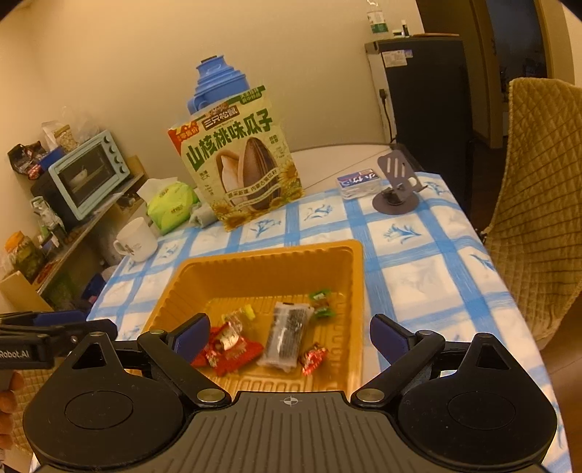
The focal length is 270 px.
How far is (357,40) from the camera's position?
82.3 centimetres

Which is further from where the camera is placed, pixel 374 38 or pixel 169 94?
pixel 169 94

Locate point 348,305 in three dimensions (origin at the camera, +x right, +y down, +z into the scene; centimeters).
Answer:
(7.0, 6.6, 32.3)

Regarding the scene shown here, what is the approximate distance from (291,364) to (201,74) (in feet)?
1.966

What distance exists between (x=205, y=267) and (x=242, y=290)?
0.065 m

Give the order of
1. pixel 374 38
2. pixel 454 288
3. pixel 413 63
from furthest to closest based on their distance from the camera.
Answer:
pixel 374 38 > pixel 413 63 > pixel 454 288

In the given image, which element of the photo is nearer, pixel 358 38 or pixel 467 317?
pixel 467 317

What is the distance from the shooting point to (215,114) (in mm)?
427

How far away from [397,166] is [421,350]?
0.408 m

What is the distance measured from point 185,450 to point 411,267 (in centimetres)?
35.6

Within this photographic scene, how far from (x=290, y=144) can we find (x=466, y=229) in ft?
3.107

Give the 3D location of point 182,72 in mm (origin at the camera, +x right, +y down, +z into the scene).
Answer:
(-485, -800, 954)

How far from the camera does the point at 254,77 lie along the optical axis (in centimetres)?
97.0

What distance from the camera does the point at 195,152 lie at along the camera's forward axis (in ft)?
1.469

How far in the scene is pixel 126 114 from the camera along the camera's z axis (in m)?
1.061

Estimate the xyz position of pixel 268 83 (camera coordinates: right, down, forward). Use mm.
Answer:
(-96, -707, 984)

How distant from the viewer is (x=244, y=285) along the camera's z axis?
38.7 cm

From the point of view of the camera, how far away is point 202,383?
0.200ft

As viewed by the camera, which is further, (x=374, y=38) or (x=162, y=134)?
(x=162, y=134)

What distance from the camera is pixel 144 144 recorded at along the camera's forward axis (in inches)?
46.67

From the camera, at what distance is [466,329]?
0.250 meters

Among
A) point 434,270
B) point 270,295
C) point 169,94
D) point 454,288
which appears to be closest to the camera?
point 454,288

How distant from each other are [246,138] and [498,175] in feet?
7.054
